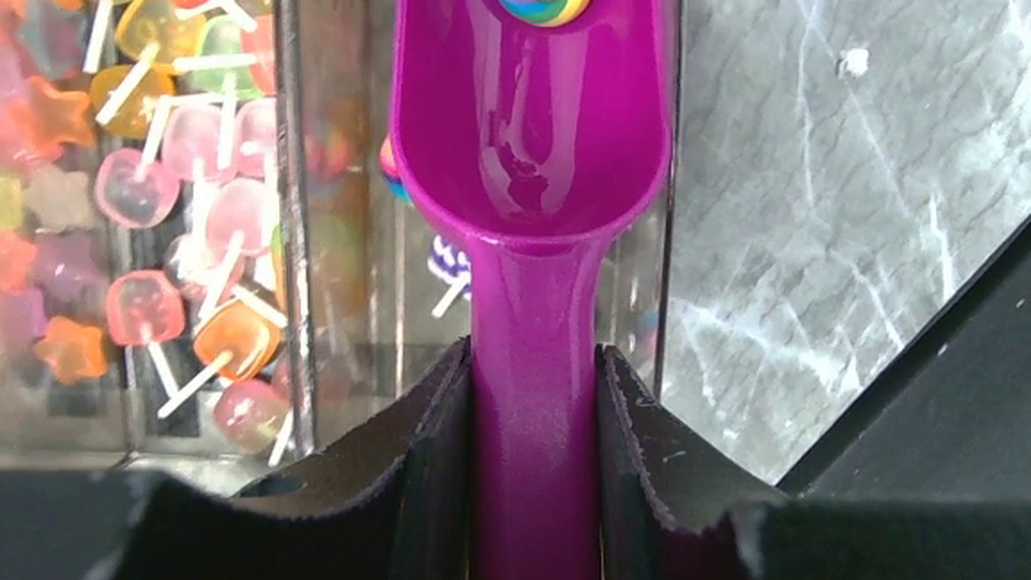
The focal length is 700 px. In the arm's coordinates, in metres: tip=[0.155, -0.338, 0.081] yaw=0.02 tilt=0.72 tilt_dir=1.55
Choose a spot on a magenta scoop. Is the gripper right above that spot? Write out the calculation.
Magenta scoop: pixel (530, 110)
Where the gripper would land: (542, 358)
Offset right in the picture ≈ -0.003 m
Offset up in the picture ≈ 0.052 m
Picture right, in the arm's axes = (cos(yaw), sin(yaw)) = (cos(0.02), sin(0.02)) = (1.000, 0.020)
Picture up, in the arm's axes = (-sin(yaw), cos(yaw)) = (-0.020, 1.000)
Move = offset right · picture right + offset up · picture up = -0.003 · (1.000, 0.020) + 0.052 · (-0.020, 1.000) = (-0.004, 0.052) m
Goal = tip + move = (0.155, -0.338) + (-0.004, 0.052) = (0.151, -0.286) m
Length of the move = √((-0.004)² + 0.052²) = 0.052 m
Lined up (within 0.02 m)? 0.052 ≥ 0.02, so no
